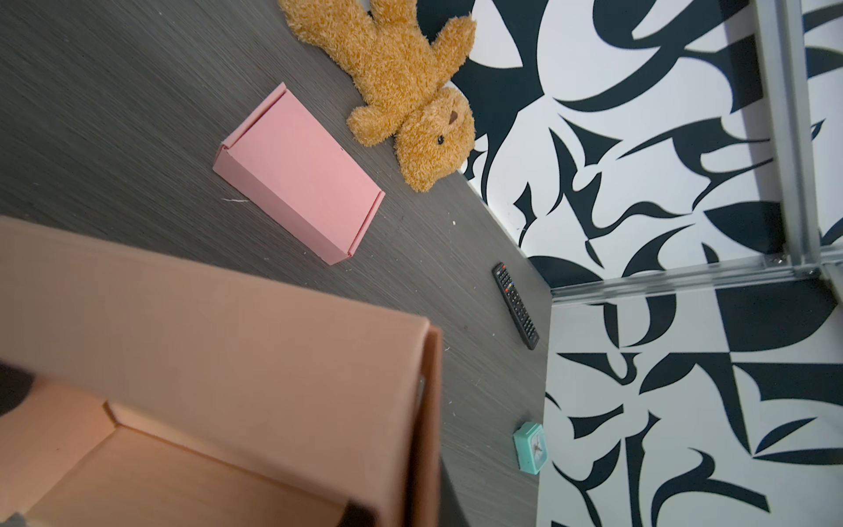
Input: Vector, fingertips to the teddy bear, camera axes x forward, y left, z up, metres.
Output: 0.302, 0.003, 0.299
